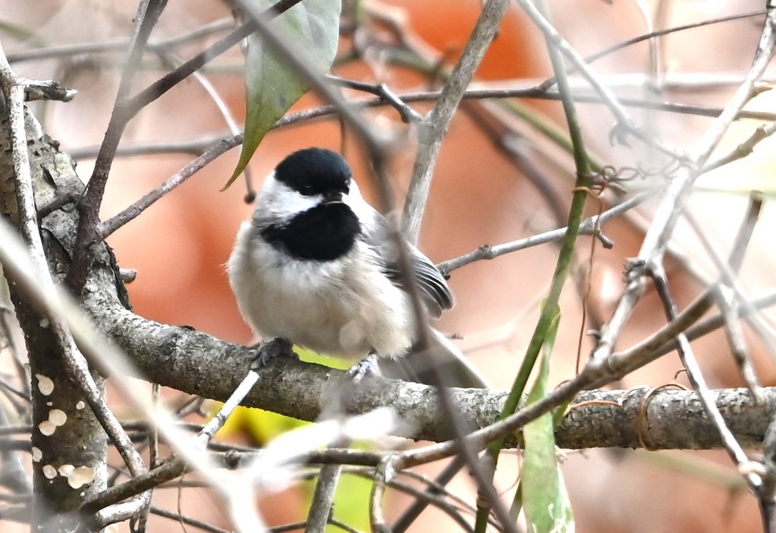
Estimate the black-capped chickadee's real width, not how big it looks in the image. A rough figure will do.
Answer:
Approximately 6 cm
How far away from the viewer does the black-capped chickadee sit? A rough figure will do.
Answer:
Approximately 41 cm
